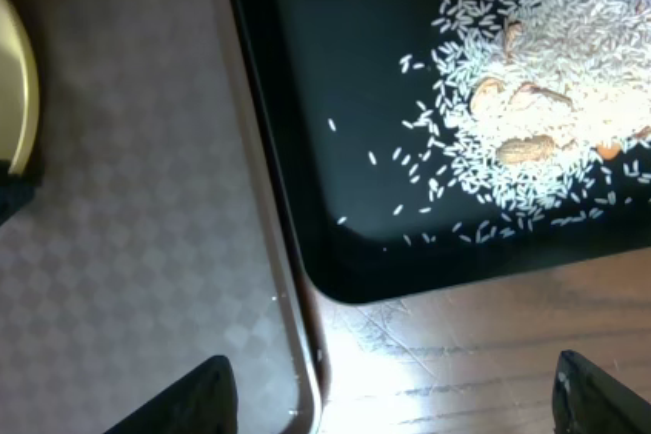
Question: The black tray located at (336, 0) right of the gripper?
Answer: no

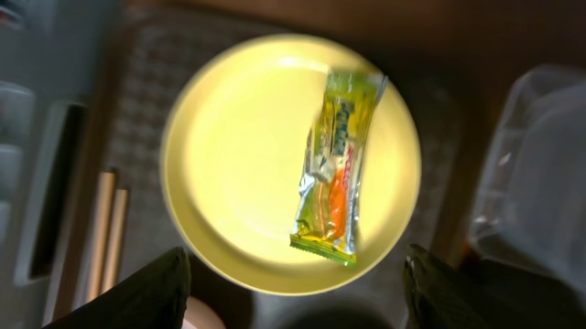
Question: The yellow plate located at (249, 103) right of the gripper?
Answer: no

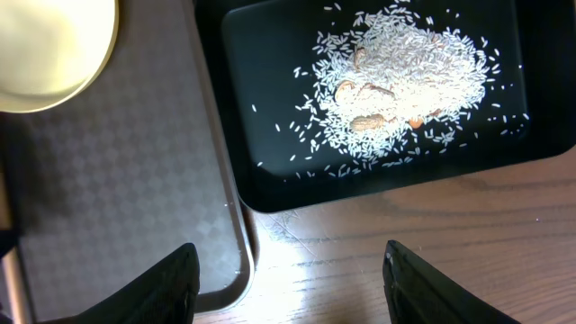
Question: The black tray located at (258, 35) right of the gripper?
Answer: no

